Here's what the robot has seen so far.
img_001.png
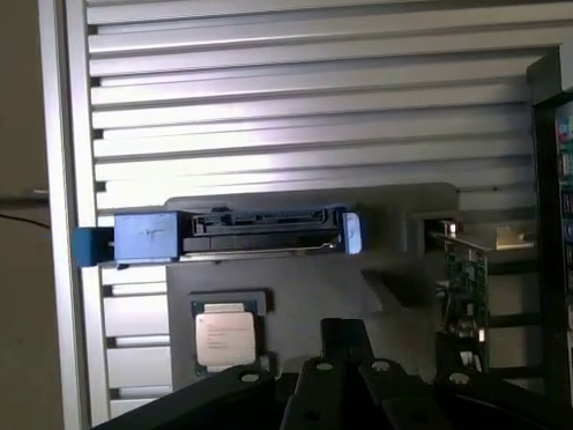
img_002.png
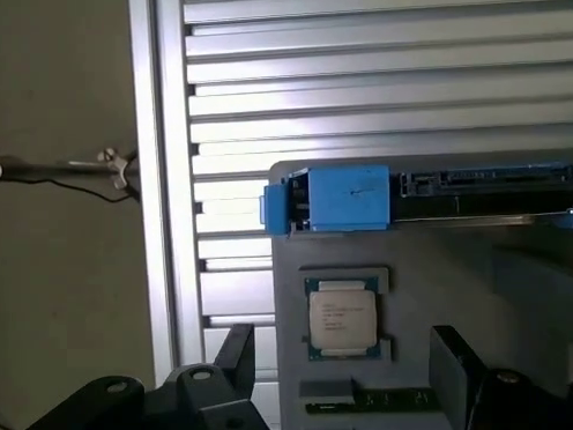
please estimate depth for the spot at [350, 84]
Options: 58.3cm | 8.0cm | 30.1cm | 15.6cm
30.1cm
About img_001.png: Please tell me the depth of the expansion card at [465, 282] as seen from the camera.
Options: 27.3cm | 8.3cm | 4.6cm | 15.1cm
27.3cm
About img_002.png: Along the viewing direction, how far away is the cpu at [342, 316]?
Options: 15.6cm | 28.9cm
28.9cm
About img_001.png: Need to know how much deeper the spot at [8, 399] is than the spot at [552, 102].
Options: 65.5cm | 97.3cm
97.3cm
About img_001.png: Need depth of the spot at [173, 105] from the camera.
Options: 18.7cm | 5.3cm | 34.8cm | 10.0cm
34.8cm
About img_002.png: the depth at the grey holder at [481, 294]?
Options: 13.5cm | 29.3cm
29.3cm
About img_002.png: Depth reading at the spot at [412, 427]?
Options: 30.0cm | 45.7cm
30.0cm
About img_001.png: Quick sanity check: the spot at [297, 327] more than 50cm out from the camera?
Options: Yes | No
No
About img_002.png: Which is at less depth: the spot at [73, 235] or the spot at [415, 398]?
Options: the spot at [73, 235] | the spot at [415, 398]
the spot at [415, 398]
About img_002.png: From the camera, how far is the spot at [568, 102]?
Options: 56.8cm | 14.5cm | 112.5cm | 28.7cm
28.7cm
